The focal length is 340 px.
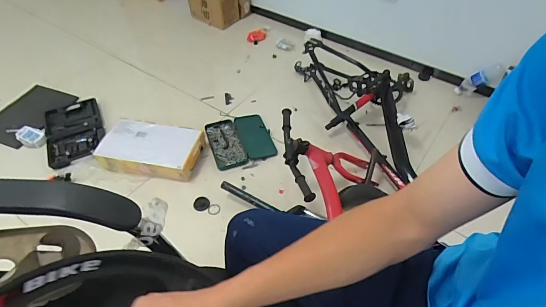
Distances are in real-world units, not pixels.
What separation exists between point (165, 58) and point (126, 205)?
52.24 inches

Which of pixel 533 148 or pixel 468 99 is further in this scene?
pixel 468 99

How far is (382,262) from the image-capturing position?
0.37m

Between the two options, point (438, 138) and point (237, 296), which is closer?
point (237, 296)

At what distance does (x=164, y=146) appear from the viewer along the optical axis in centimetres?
132.5

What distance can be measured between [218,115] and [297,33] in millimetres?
709

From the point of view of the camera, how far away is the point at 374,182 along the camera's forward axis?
1180 mm

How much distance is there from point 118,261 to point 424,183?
0.39 m

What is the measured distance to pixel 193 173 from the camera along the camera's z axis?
4.223ft

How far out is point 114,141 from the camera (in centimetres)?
129.0

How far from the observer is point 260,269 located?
14.84 inches

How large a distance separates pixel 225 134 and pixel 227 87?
29.4 centimetres

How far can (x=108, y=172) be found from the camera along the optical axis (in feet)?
4.15

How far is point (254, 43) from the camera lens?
6.094 ft

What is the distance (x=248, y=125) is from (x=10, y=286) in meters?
1.12

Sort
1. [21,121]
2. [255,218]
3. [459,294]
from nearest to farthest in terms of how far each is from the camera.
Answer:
1. [459,294]
2. [255,218]
3. [21,121]

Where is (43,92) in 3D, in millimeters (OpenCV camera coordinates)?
(-974, -260, 1498)

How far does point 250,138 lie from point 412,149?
67.5 centimetres

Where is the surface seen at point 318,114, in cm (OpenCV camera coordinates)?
(22.2, -18.5, 161.3)

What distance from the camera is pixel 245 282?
1.204ft

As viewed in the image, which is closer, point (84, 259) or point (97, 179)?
point (84, 259)

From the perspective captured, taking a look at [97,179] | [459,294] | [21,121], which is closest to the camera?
[459,294]

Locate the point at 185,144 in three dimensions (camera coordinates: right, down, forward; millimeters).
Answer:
(-339, -33, 1333)
